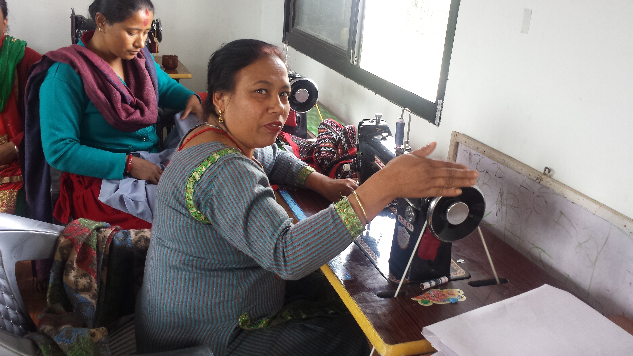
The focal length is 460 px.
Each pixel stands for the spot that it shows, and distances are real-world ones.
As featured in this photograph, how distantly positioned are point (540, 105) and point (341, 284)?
0.71 m

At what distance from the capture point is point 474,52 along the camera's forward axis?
1.46 metres

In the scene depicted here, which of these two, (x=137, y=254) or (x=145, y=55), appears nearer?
(x=137, y=254)

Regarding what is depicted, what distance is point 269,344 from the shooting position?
3.85 feet

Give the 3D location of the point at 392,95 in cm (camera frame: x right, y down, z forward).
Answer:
(31, -34, 191)

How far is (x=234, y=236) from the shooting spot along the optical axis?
1023mm

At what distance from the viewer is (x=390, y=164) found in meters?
0.99

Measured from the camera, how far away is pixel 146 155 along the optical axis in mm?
2203

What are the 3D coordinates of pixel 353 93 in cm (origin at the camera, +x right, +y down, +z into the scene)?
(18, -42, 230)

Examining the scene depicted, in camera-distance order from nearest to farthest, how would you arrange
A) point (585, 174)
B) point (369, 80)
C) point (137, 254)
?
point (585, 174), point (137, 254), point (369, 80)

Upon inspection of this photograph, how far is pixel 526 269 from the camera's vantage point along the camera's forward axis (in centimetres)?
121

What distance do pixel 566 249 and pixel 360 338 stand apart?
1.91 feet

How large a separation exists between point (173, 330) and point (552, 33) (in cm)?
123

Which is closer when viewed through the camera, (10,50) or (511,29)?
(511,29)

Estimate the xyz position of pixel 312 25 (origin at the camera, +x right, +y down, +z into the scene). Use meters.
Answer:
(-0.02, -0.94, 2.85)

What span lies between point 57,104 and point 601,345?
6.66 feet

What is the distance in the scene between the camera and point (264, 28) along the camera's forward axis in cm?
390

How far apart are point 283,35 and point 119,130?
1.48 metres

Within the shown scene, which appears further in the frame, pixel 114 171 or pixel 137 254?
pixel 114 171

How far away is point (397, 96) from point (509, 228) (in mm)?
738

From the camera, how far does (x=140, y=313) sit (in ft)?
4.20

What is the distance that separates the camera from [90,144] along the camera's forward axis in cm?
214

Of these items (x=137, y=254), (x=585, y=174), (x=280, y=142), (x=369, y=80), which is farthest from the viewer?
(x=369, y=80)
